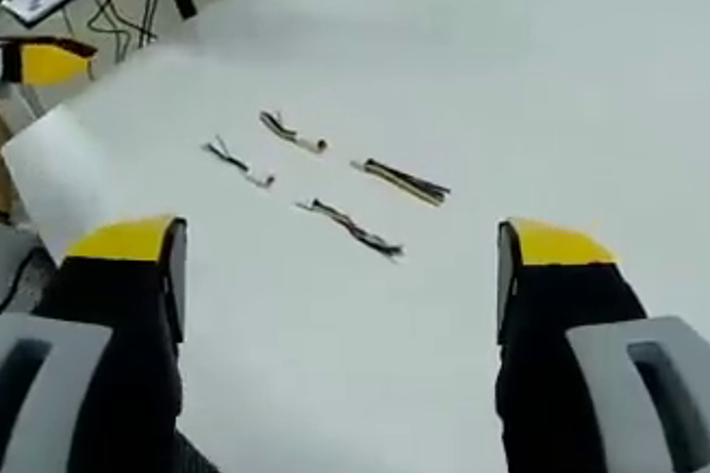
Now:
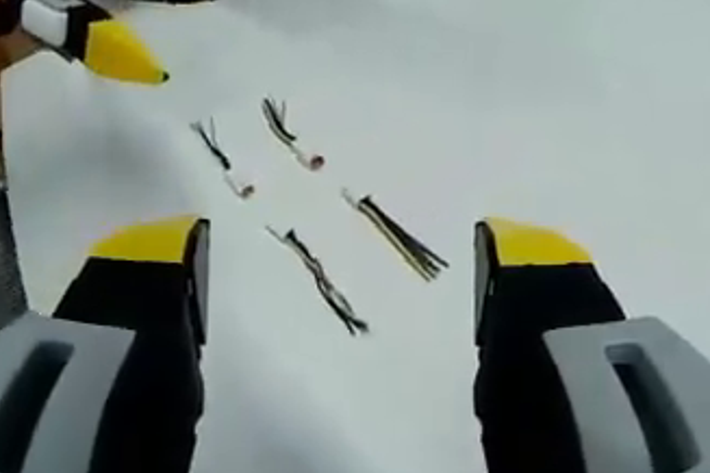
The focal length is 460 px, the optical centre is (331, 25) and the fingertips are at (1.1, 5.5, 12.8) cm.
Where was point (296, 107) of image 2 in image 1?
[289, 109]
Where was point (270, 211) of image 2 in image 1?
[292, 191]
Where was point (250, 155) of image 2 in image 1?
[262, 155]
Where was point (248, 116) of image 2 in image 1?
[250, 127]
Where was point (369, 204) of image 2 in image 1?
[373, 164]
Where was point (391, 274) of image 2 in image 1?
[410, 210]
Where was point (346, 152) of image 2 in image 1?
[343, 133]
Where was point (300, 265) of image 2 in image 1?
[330, 222]
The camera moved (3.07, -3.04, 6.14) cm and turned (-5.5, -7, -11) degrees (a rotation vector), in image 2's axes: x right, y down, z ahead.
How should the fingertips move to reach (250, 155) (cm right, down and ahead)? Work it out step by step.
Same point in image 1: (262, 155)
Lens distortion: small
With the camera's turn undone = (262, 155) rotated by (5.5, 7, 11) degrees = (301, 98)
Shift in y = 98 − 155 = -57 px
Pixels from centre = 98 − 25 = 73 px
Depth = (focal length × move down − pixels from centre × move ahead) ÷ shift = (460 × (-3.04) − 73 × 6.14) ÷ (-57) = (-1398.4 − 448.22) ÷ (-57) = -1846.62 ÷ (-57) = 32.4 cm
Right of the camera ≈ -5.9 cm
Down from the camera ≈ 9.6 cm
From the fingertips = (right, down, depth) − fingertips = (-5.9, 9.6, 32.4) − (1.1, 5.5, 12.8) = (-7.0, 4.1, 19.6) cm
Would the fingertips close on that exact spot? no
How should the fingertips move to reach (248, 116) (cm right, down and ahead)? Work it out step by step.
Same point in image 1: (250, 127)
Lens distortion: small
With the camera's turn undone = (250, 127) rotated by (5.5, 7, 11) degrees = (294, 69)
Shift in y = 69 − 116 = -47 px
Pixels from centre = 69 − 25 = 44 px
Depth = (focal length × move down − pixels from centre × move ahead) ÷ shift = (460 × (-3.04) − 44 × 6.14) ÷ (-47) = (-1398.4 − 270.16) ÷ (-47) = -1668.56 ÷ (-47) = 35.5 cm
Right of the camera ≈ -6.6 cm
Down from the camera ≈ 7.2 cm
From the fingertips = (right, down, depth) − fingertips = (-6.6, 7.2, 35.5) − (1.1, 5.5, 12.8) = (-7.7, 1.7, 22.7) cm
Would the fingertips close on that exact spot? no
